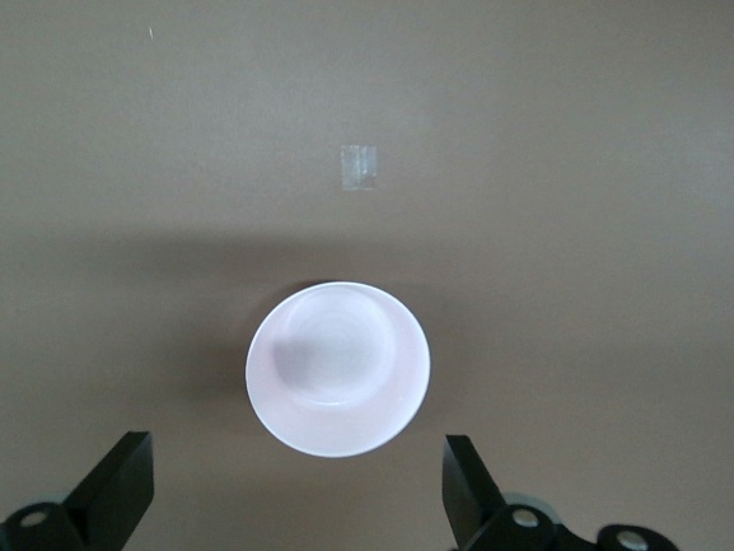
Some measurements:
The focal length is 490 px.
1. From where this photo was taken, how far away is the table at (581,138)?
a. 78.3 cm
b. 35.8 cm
b. 35.8 cm
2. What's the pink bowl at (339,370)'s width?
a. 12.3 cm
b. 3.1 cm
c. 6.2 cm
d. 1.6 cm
a. 12.3 cm
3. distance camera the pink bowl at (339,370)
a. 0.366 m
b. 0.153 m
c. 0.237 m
a. 0.366 m
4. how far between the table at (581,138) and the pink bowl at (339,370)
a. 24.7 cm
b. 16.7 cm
a. 24.7 cm
